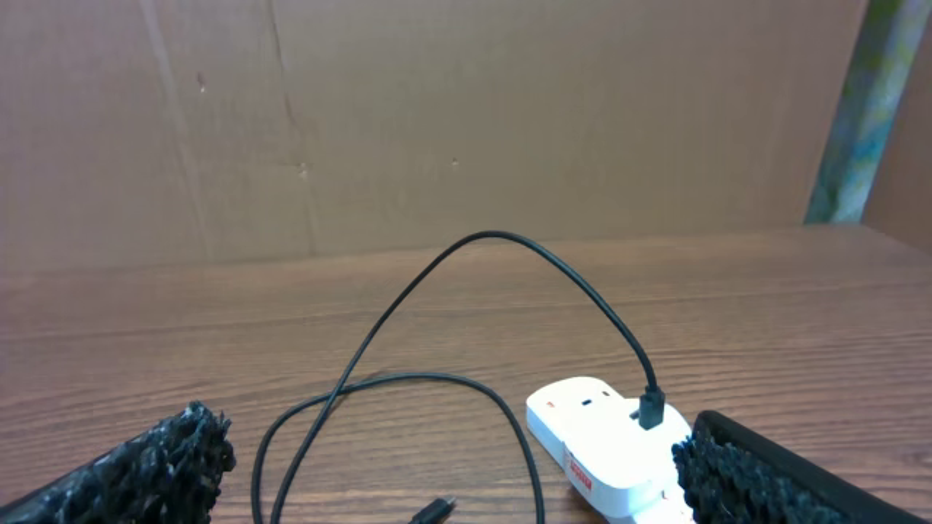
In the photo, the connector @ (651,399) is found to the right of the gripper.
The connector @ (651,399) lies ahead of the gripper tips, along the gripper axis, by 13 cm.
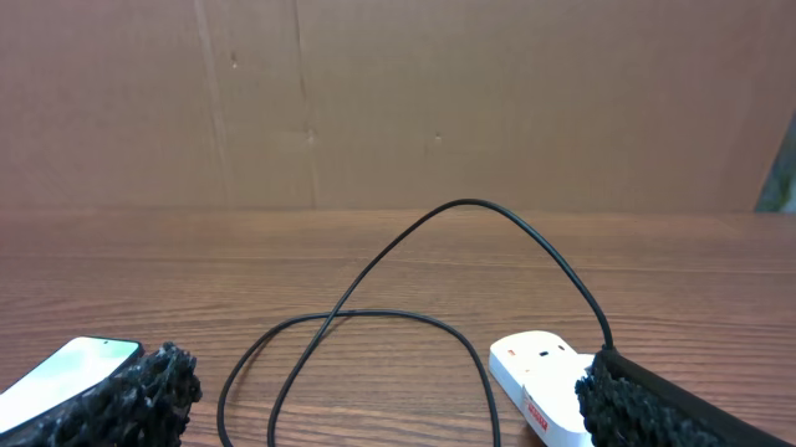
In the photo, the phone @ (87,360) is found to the left of the gripper.
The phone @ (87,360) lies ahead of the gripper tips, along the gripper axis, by 19 cm.
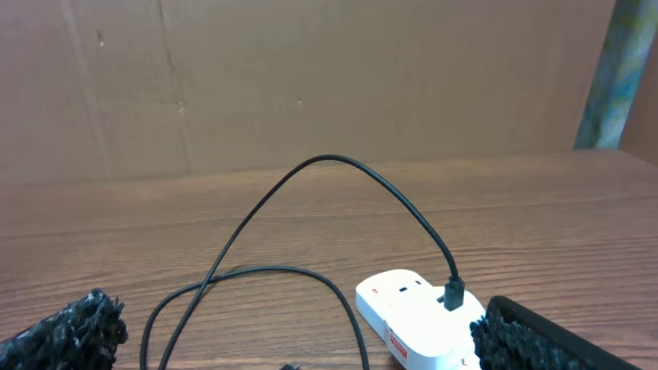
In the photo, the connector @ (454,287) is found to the right of the gripper.
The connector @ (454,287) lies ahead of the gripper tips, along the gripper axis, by 13 cm.
